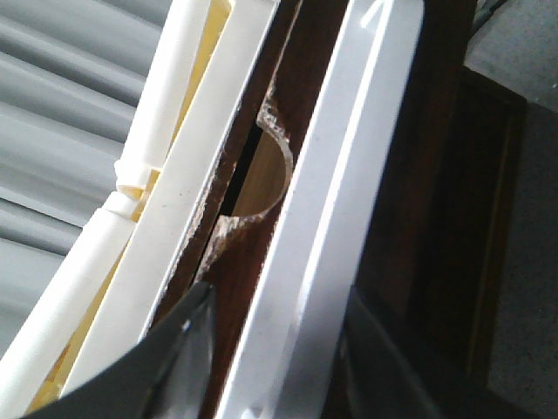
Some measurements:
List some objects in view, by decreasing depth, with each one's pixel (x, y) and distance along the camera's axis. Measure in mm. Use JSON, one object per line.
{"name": "gray corrugated panel", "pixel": [103, 30], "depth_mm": 867}
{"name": "white plastic cable duct", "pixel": [73, 72], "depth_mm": 826}
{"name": "gray corrugated panel", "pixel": [19, 41], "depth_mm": 799}
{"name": "gray corrugated panel", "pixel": [30, 87], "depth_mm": 783}
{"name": "gray corrugated panel", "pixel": [65, 155], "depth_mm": 759}
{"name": "gray corrugated panel", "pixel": [25, 188], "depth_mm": 718}
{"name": "gray corrugated panel", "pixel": [26, 226], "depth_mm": 695}
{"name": "gray corrugated panel", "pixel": [25, 271], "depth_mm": 693}
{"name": "dark brown wooden board", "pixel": [453, 299], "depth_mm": 276}
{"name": "dark brown wooden board", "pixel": [254, 95], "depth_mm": 276}
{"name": "white plastic cable duct", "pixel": [148, 141], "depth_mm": 261}
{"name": "white plastic cable duct", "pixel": [124, 317], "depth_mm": 234}
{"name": "dark brown wooden board", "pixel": [310, 28], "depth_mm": 170}
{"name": "dark brown wooden board", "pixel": [391, 256], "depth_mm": 132}
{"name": "silver metal bar", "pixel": [284, 354], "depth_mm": 101}

